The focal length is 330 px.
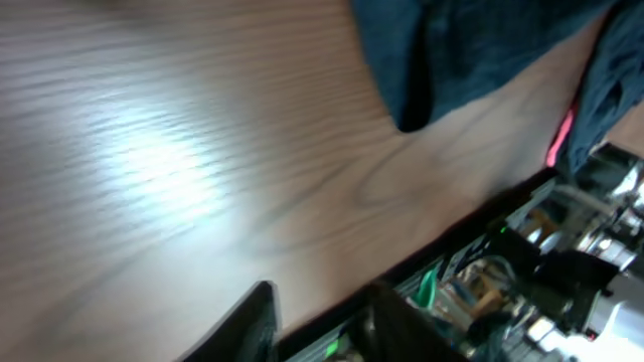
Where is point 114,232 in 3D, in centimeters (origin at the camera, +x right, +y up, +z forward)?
(-10.3, -2.5, 15.8)

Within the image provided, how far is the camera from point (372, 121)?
22.3 centimetres

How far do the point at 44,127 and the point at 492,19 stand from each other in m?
0.251

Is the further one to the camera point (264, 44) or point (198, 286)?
point (198, 286)

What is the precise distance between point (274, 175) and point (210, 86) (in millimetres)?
69

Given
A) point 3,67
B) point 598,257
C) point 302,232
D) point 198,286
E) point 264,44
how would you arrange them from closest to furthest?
point 3,67
point 264,44
point 198,286
point 302,232
point 598,257

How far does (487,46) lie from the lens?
0.719 ft

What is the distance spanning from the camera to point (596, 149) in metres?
0.636

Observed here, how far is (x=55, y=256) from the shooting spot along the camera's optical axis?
0.148 meters

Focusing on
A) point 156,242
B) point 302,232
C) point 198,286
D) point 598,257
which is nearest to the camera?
point 156,242

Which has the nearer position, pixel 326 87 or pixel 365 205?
pixel 326 87

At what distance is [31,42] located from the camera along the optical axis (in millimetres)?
104

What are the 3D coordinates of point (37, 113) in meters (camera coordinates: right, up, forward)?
(-0.102, 0.024, 0.115)

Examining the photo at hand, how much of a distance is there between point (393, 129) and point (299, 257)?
0.127 meters

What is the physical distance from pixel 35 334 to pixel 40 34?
0.490ft

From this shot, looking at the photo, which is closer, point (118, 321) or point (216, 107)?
point (216, 107)

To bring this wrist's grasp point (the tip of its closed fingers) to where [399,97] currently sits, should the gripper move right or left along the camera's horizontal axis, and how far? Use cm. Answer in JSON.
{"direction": "right", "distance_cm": 5.1}

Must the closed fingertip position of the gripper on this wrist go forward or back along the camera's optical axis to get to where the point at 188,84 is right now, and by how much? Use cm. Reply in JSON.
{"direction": "forward", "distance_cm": 4.4}

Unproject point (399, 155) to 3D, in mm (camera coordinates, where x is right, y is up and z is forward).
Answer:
(61, 22, 268)

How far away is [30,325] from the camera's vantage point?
160 mm

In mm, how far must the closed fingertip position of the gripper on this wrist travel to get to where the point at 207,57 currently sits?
108

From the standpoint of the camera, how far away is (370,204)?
0.933 ft

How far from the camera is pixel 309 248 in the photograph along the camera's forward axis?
0.877ft

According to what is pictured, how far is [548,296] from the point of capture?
403 mm

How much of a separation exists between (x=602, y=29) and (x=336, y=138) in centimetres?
36.9

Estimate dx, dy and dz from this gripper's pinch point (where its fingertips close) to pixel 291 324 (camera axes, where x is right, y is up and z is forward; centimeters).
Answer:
(-3.3, -10.8, 22.9)

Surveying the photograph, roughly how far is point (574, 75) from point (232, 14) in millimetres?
435
